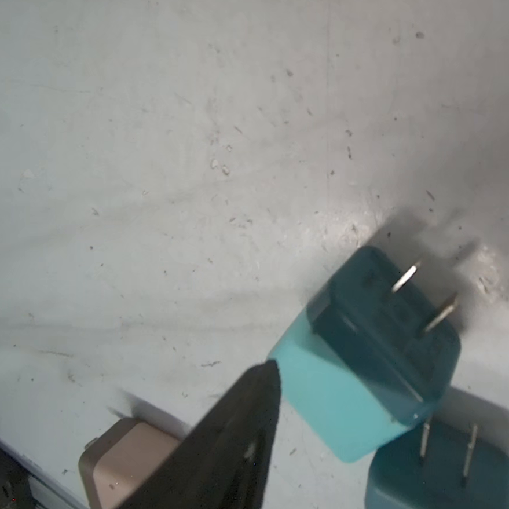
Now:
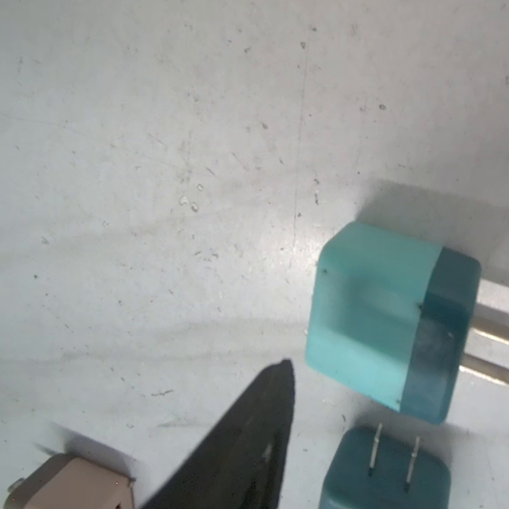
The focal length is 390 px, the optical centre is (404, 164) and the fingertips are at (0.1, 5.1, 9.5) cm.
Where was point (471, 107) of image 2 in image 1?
out of view
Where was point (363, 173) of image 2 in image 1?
[400, 119]
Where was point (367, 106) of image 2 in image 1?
[402, 36]
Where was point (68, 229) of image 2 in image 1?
[113, 199]
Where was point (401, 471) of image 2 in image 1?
[456, 463]
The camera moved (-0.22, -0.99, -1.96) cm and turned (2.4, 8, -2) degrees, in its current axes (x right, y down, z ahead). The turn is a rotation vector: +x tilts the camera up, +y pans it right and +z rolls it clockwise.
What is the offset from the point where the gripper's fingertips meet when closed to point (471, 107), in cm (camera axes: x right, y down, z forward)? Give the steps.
In image 1: out of view, so can't triangulate
Depth: about 11.3 cm
Right of the camera: about 1.9 cm
Down from the camera: about -1.5 cm
Offset = (right, down, depth) - fingertips = (1.9, -1.5, 11.3) - (0.1, 5.1, 9.5) = (1.8, -6.6, 1.8) cm
Would closing now pinch that exact spot? no
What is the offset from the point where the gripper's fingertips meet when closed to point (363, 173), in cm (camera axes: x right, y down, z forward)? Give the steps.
In image 1: (400, 119)
Lens distortion: small, but non-square pixels can throw off triangulation
Depth: about 12.5 cm
Right of the camera = (x - centre x) * depth / focal length = (363 - 404) * 12.5 / 390 = -1.3 cm
Down from the camera = (y - centre y) * depth / focal length = (173 - 164) * 12.5 / 390 = 0.3 cm
Offset = (right, down, depth) - fingertips = (-1.3, 0.3, 12.5) - (0.1, 5.1, 9.5) = (-1.4, -4.8, 3.0) cm
Would closing now pinch that exact spot? no
